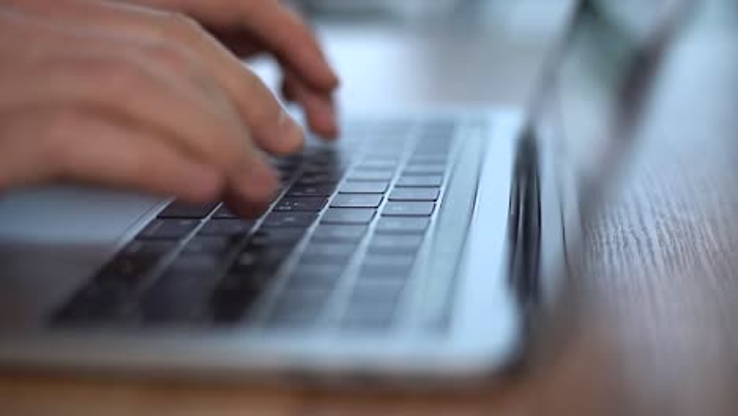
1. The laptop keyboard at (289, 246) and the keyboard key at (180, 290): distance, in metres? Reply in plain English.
distance from the laptop keyboard at (289, 246) to the keyboard key at (180, 290) is roughly 0.046 metres
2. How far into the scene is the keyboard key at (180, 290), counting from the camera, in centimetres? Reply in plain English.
The keyboard key at (180, 290) lies at roughly 41.6 centimetres from the camera.
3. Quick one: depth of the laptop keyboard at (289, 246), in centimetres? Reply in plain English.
The estimated depth of the laptop keyboard at (289, 246) from the camera is 45.0 centimetres.
